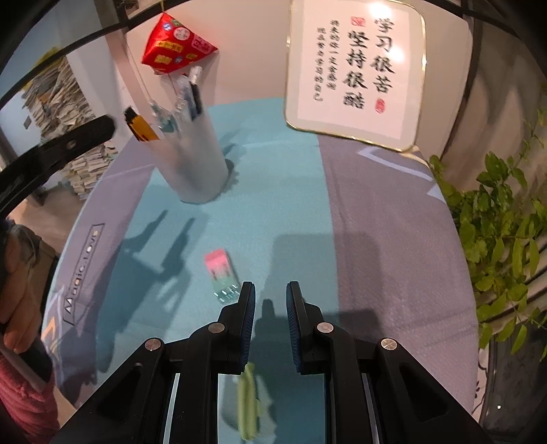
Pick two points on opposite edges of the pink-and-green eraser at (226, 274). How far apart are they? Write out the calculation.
Physical size ≈ 2.2 cm
Edge pixels: (211, 280), (235, 272)
Size in the image = √((235 − 211)² + (280 − 272)²) = 25 px
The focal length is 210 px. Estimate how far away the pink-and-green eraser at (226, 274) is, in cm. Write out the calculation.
Depth = focal length × physical size / size in the image = 210 × 2.2 / 25 = 18.5 cm
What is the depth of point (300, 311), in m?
0.09
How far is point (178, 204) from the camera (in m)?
0.24
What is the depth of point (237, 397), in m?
0.12
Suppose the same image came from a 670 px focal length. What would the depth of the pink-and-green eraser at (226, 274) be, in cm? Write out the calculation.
Depth = focal length × physical size / size in the image = 670 × 2.2 / 25 = 59.0 cm
